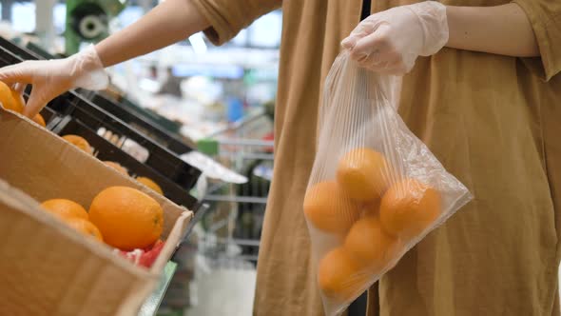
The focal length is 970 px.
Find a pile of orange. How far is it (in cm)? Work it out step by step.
Pixel: (367, 220)
Edge pixels: (325, 294), (394, 167)
Size in pixels = sqrt((394 - 325)**2 + (294 - 167)**2) = 145 px
Real size ~ 18.6 cm
Depth = focal length * real size / size in pixels = 970 * 18.6 / 145 = 124.4 cm
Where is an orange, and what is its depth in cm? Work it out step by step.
Pixel: (126, 218)
Edge pixels: (91, 202), (161, 232)
Size in pixels = sqrt((161 - 91)**2 + (232 - 202)**2) = 76 px
Real size ~ 8.7 cm
Depth = focal length * real size / size in pixels = 970 * 8.7 / 76 = 111.0 cm
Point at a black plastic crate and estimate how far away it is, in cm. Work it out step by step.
Pixel: (125, 135)
Edge pixels: (58, 97), (195, 181)
Size in pixels = sqrt((195 - 58)**2 + (181 - 97)**2) = 161 px
Real size ~ 28.5 cm
Depth = focal length * real size / size in pixels = 970 * 28.5 / 161 = 171.7 cm
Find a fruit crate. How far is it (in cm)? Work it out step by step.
Pixel: (124, 160)
Edge pixels: (61, 120), (196, 206)
Size in pixels = sqrt((196 - 61)**2 + (206 - 120)**2) = 160 px
Real size ~ 26.9 cm
Depth = focal length * real size / size in pixels = 970 * 26.9 / 160 = 163.1 cm
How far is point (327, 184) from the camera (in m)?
1.285
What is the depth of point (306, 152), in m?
1.475
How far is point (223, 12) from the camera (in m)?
1.551
